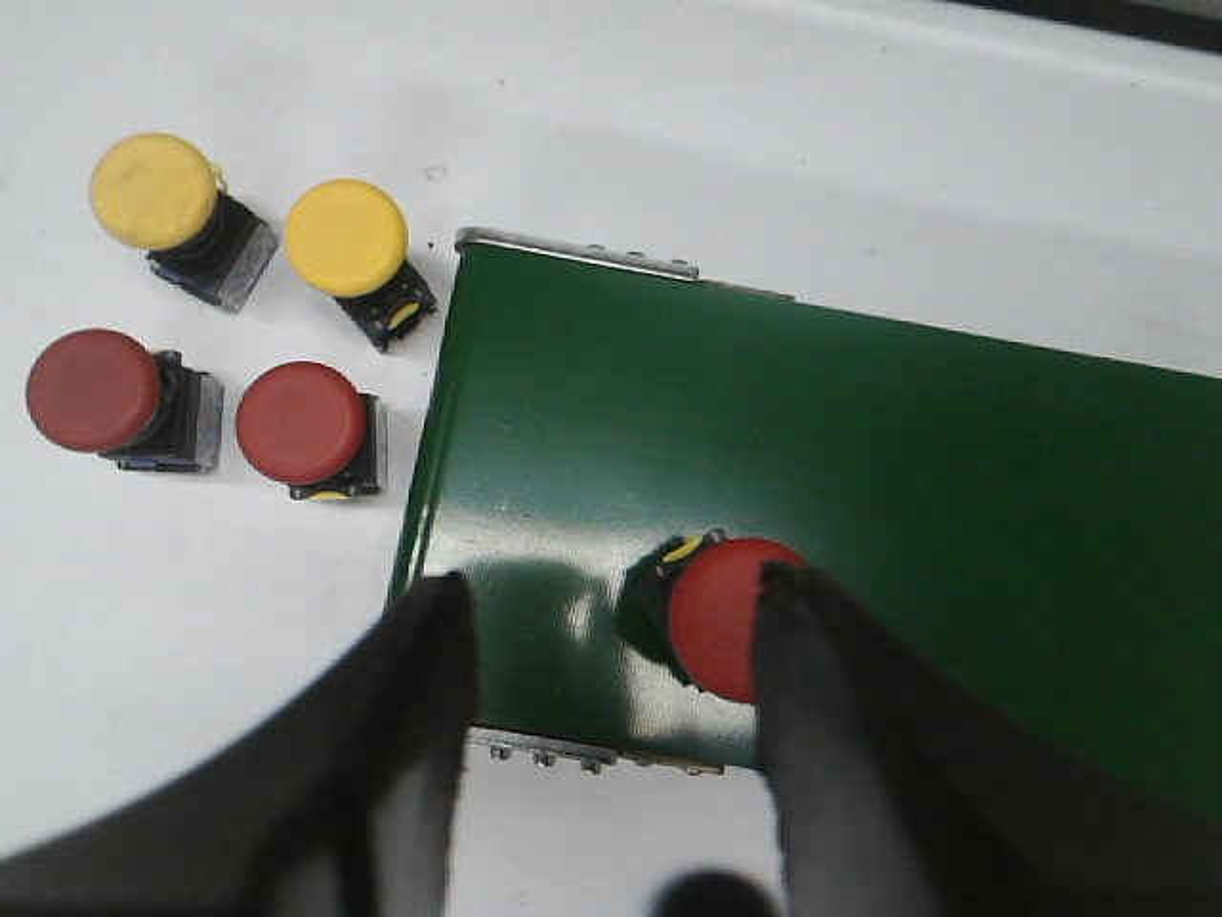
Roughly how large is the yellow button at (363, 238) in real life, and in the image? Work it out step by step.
Physical span ≈ 3.8 cm
Opposite edges: (285, 238), (407, 238)
Apparent span = 407 − 285 = 122 px
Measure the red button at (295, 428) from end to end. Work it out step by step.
Physical span ≈ 3.7 cm
Opposite edges: (257, 467), (345, 379)
Apparent span = √((345 − 257)² + (467 − 379)²) = 124 px
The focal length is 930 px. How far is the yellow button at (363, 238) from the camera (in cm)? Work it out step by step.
Depth = focal length × physical span / apparent span = 930 × 3.8 / 122 = 29.0 cm
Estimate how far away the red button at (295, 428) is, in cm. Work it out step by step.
Depth = focal length × physical span / apparent span = 930 × 3.7 / 124 = 27.8 cm
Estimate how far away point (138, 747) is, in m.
0.337
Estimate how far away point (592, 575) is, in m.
0.291
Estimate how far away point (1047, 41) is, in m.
0.408
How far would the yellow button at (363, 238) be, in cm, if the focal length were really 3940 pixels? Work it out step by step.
Depth = focal length × physical span / apparent span = 3940 × 3.8 / 122 = 122.7 cm
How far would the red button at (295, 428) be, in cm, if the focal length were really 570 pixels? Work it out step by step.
Depth = focal length × physical span / apparent span = 570 × 3.7 / 124 = 17.0 cm
